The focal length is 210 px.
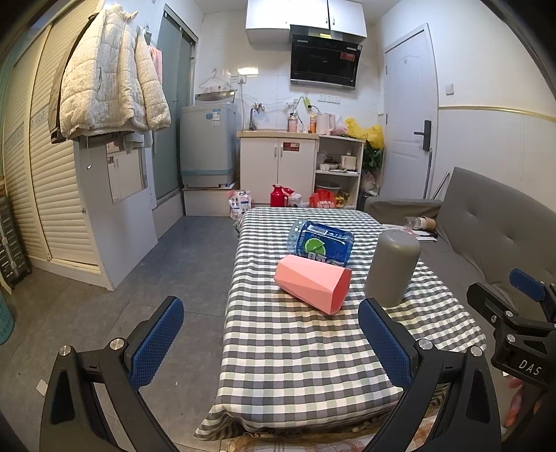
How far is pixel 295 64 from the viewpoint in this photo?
169.5 cm

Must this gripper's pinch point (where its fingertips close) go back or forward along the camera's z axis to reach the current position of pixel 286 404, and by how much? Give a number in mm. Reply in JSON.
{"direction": "forward", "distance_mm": 28}

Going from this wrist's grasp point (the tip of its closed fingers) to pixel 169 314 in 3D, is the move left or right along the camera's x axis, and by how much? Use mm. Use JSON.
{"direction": "left", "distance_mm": 48}

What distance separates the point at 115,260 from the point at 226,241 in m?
0.824

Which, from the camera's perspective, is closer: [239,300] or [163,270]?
[239,300]

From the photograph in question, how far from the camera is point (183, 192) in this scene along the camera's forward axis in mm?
1969

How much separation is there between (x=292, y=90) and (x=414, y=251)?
235.9 cm

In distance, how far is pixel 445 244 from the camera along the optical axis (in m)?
0.929

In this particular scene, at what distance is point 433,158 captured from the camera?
1.187m

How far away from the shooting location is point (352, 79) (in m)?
1.739

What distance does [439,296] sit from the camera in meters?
0.280

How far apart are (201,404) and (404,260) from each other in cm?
71.2

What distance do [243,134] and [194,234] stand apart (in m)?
1.008

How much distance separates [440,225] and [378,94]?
183.2cm

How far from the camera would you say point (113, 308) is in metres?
0.848

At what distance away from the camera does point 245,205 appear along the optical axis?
195.5 centimetres

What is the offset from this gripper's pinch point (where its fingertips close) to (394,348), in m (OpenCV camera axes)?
(0.050, 0.009, -0.064)

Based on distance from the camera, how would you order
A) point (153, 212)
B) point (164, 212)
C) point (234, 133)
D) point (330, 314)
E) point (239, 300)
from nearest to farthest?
point (330, 314), point (239, 300), point (153, 212), point (164, 212), point (234, 133)

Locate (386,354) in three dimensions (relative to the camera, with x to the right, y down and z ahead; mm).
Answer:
(49, 49, 71)

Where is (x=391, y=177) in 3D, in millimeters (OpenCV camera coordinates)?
(1249, -620, 1887)

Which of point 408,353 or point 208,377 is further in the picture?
point 208,377

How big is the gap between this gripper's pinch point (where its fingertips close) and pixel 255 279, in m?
0.216

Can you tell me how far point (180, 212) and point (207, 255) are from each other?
0.851 m

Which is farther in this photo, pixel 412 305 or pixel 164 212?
pixel 164 212

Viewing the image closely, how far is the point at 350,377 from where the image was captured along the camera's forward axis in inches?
7.17

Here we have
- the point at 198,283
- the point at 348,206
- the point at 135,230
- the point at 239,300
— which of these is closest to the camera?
the point at 239,300

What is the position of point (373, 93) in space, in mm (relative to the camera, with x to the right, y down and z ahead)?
(1195, -1686, 1859)
